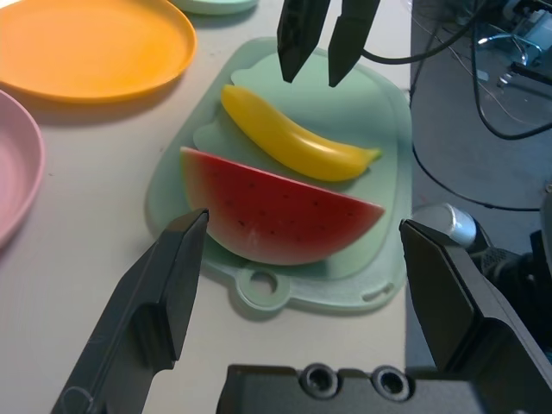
Camera-wise, the spot at (11, 166) or the spot at (67, 116), which is closer?
Answer: the spot at (11, 166)
checking depth order, the spot at (147, 371) or the spot at (253, 107) nearer the camera?
Answer: the spot at (147, 371)
What is the distance between the spot at (11, 166) and the spot at (233, 138), measured point to point? No need to be exact.
Answer: around 17 cm
Along the viewing direction, how far away is the spot at (393, 322)? No need to be exact.
Answer: around 24 cm
Need to know if the spot at (205, 383) is further from the camera than the spot at (233, 138).
Answer: no
How distant is the spot at (253, 107) from the spot at (147, 371)? No need to be exact.
Answer: around 26 cm
How far apart, point to point, are the spot at (393, 322) and the spot at (67, 116)? No need to be exact.
Answer: around 31 cm
